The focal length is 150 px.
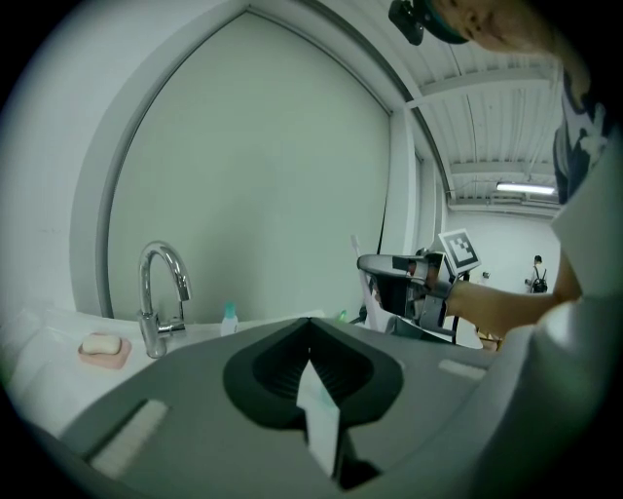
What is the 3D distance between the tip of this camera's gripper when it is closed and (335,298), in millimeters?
845

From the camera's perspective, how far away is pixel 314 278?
768mm

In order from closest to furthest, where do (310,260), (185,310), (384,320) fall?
(185,310) → (310,260) → (384,320)

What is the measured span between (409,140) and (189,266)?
1822 mm

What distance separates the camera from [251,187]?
0.510m

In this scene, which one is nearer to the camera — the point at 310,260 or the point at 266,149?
the point at 266,149

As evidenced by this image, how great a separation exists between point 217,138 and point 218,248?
0.396m

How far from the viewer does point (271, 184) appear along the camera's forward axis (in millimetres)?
556

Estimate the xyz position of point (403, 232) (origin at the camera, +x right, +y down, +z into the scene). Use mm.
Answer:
(735, -129, 1049)

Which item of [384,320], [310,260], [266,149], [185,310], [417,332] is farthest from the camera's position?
[384,320]

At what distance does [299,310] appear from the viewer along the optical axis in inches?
29.17

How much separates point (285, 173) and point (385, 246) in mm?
968

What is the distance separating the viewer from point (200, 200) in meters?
0.407

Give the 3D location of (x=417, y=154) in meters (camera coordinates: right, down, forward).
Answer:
(1.488, -1.320, 1.582)

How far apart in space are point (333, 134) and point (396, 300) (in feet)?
2.945

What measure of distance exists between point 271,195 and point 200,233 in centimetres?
30.1

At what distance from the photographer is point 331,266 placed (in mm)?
834

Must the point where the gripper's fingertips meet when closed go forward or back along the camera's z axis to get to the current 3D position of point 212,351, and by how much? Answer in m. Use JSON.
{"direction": "back", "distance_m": 0.052}

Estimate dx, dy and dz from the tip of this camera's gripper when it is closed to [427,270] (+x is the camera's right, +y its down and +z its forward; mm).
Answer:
(164, -21, 72)

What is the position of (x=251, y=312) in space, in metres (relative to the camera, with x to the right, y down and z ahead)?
(-0.250, 0.270, 0.571)

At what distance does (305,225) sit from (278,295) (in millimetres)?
348

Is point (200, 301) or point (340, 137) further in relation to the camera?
point (340, 137)

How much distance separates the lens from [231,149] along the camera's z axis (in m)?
0.438

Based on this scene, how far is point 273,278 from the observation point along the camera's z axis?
617 mm

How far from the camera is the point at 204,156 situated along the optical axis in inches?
15.33

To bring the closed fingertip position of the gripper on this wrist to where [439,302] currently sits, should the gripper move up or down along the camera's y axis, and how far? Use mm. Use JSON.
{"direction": "down", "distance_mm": 22}

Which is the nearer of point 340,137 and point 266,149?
point 266,149
